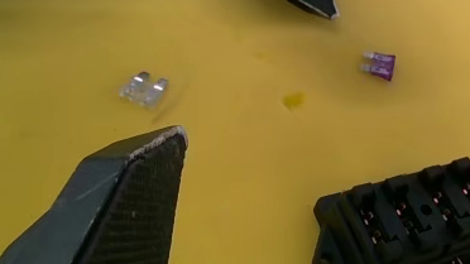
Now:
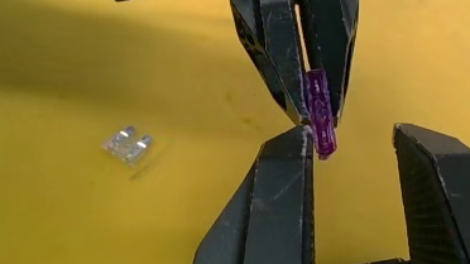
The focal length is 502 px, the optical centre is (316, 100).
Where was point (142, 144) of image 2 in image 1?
[158, 87]
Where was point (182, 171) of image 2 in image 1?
[203, 108]
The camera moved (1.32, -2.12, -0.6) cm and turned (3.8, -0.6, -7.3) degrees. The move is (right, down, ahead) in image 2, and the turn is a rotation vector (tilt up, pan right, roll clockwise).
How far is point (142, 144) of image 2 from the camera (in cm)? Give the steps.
In image 1: (158, 87)
Lens distortion: small
Corrected for the turn = (158, 87) rotated by (-3.8, 0.6, 7.3) degrees = (165, 101)
Shift in y = 101 - 144 = -43 px
Pixels from centre = 101 - 100 = 1 px
Depth = (focal length * move down - pixels from centre * move ahead) / shift = (502 * (-2.12) - 1 * (-0.6)) / (-43) = (-1064.24 - (-0.6)) / (-43) = -1063.64 / (-43) = 24.7 cm
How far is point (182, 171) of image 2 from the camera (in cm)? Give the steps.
In image 1: (203, 108)
Lens distortion: small
Corrected for the turn = (203, 108) rotated by (-3.8, 0.6, 7.3) degrees = (206, 127)
Shift in y = 127 - 171 = -44 px
Pixels from centre = 127 - 100 = 27 px
Depth = (focal length * move down - pixels from centre * move ahead) / shift = (502 * (-2.12) - 27 * (-0.6)) / (-44) = (-1064.24 - (-16.2)) / (-44) = -1048.04 / (-44) = 23.8 cm
